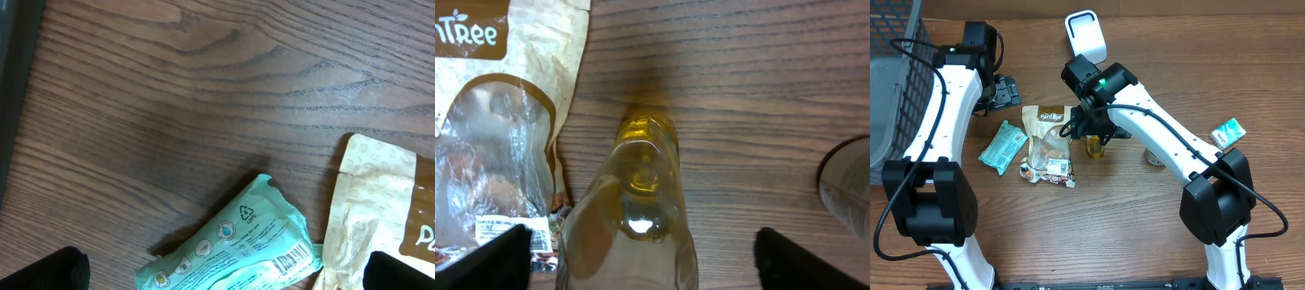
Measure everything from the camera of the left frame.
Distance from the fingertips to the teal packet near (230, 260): 0.11 metres.
